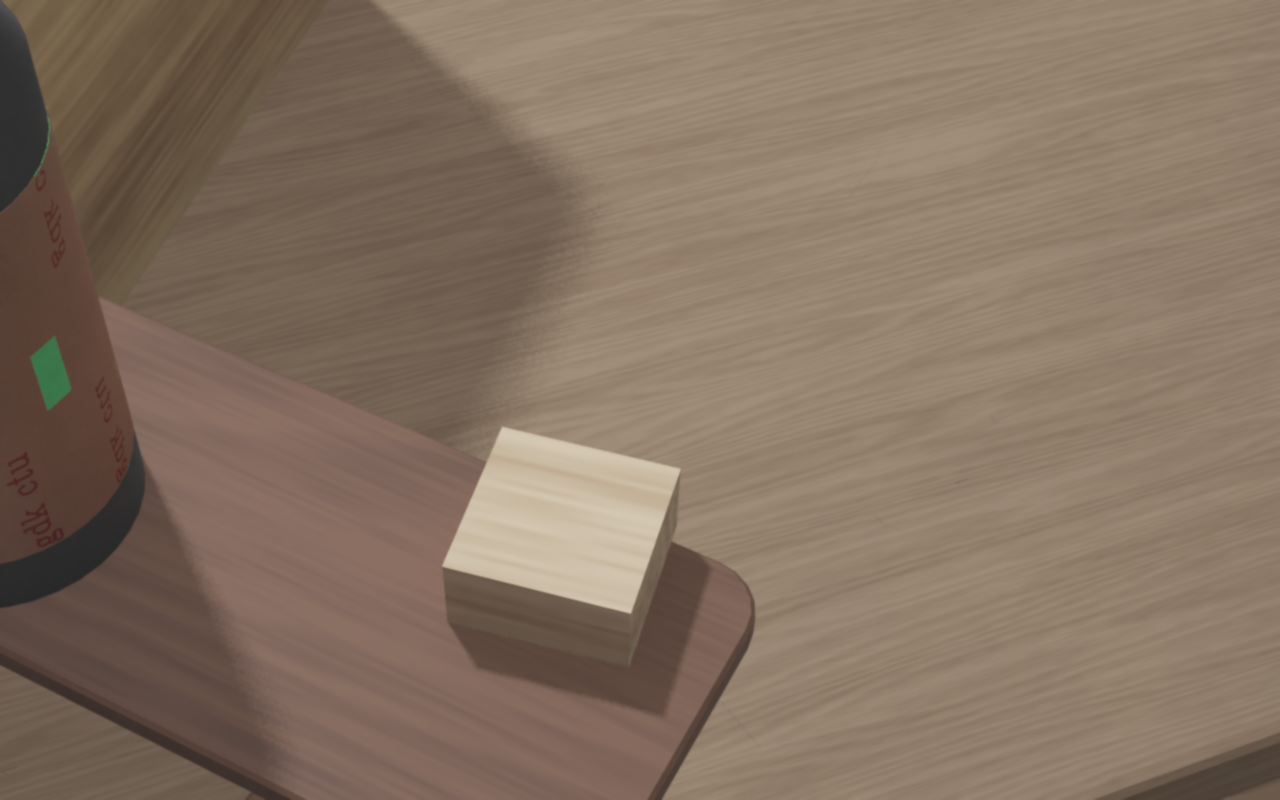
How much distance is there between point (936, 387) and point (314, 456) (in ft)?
0.89

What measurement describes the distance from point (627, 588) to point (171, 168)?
1.126 ft

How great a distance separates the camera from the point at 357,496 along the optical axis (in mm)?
424

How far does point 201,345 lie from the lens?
0.45m

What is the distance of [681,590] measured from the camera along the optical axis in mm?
410

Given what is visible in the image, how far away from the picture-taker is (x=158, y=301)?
0.66 metres

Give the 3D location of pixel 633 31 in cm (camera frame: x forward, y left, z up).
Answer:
(75.7, 0.3, 14.5)

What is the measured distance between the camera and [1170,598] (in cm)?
58.5

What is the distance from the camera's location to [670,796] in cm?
53.7

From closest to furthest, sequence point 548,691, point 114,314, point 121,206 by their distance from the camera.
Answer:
point 548,691, point 114,314, point 121,206

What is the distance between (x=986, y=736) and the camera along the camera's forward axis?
1.812 ft

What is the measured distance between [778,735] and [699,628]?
6.18 inches

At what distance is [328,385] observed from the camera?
0.63 meters

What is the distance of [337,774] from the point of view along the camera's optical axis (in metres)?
0.38

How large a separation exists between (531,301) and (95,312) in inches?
11.37

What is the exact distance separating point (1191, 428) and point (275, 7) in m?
0.36

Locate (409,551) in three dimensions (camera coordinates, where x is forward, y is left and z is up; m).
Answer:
(0.415, 0.050, -0.033)

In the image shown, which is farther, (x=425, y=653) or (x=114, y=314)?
(x=114, y=314)

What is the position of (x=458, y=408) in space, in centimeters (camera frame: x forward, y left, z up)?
(62.8, 5.9, -0.3)

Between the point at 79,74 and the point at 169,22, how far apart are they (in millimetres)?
58

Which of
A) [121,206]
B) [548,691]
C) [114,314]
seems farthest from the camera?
[121,206]

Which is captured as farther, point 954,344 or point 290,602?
point 954,344

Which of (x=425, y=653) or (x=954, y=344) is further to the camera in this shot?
(x=954, y=344)
